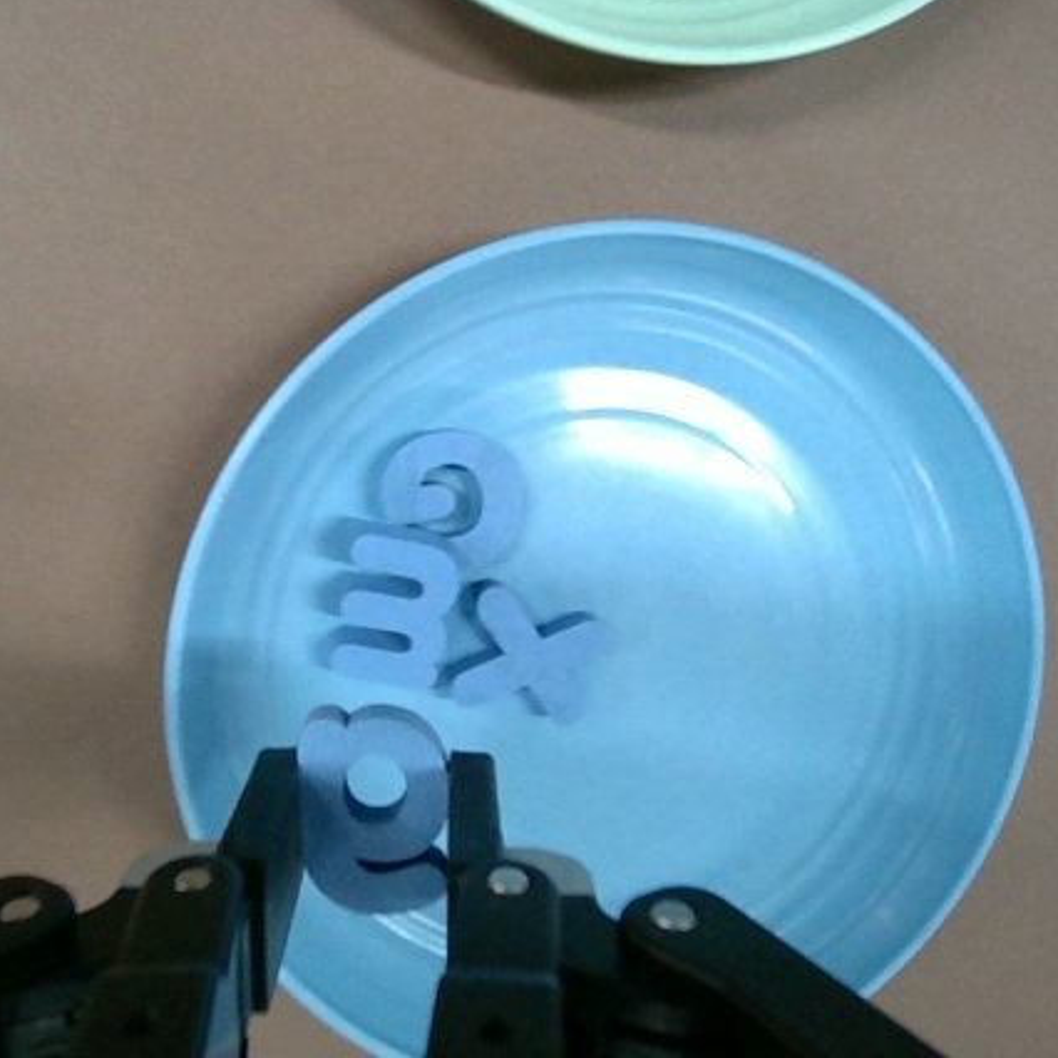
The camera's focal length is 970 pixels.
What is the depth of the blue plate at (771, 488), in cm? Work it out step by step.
Actual size ≈ 18.7 cm
Edge pixels: (222, 477), (1042, 669)
Size in pixels = sqrt((1042 - 222)^2 + (669 - 477)^2) = 842 px
Distance from the camera = focal length * actual size / size in pixels = 970 * 18.7 / 842 = 21.5 cm
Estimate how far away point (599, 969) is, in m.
0.109
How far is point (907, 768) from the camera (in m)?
0.232
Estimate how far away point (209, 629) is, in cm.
19.9
